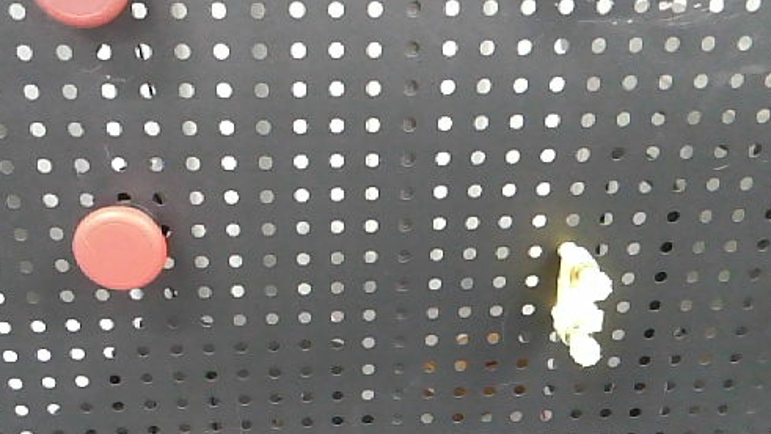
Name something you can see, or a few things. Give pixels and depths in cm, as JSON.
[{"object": "black perforated pegboard panel", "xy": [365, 156], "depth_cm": 34.2}]
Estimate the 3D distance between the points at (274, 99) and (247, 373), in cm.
13.7
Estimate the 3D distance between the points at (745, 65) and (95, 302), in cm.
31.1
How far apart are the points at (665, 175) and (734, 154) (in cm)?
3.2
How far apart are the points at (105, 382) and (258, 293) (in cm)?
9.0
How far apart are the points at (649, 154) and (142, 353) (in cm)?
25.6
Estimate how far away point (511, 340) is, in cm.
38.9
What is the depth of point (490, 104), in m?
0.34
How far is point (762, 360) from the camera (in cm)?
40.5
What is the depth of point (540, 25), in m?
0.32
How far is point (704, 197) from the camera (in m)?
0.36
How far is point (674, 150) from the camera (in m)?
0.35
